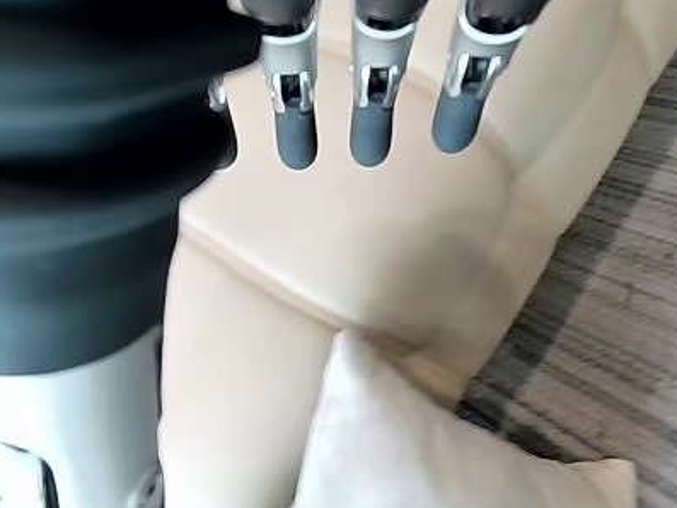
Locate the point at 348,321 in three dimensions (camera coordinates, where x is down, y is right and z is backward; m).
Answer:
(0.049, 0.007, -0.396)

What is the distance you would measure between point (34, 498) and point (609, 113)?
647 millimetres

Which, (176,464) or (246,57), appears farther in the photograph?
(176,464)

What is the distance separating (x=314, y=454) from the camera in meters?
0.328

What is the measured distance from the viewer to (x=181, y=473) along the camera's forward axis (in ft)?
1.199

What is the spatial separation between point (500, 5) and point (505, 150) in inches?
14.78

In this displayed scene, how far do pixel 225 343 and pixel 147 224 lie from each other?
325mm

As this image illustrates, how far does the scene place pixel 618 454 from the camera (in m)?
0.562

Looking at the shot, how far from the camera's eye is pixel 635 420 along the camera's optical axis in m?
0.567

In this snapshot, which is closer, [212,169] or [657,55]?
[212,169]

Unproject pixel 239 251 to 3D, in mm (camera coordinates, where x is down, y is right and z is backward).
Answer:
(-2, -71, -381)

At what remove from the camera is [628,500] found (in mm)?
544

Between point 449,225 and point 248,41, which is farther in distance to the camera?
point 449,225

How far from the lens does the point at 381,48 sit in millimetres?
139

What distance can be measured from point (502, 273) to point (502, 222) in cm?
6.4

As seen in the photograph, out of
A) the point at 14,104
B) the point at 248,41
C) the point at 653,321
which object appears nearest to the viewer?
the point at 14,104

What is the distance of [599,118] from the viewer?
0.594 metres

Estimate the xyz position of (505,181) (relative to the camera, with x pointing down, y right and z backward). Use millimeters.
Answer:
(-63, 144, -501)

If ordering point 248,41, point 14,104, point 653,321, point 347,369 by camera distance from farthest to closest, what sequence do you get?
point 653,321 → point 347,369 → point 248,41 → point 14,104

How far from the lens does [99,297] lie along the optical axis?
0.190 feet

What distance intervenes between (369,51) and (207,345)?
27.9cm

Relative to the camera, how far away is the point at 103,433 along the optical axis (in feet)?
0.228

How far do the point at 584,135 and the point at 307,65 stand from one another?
1.675ft
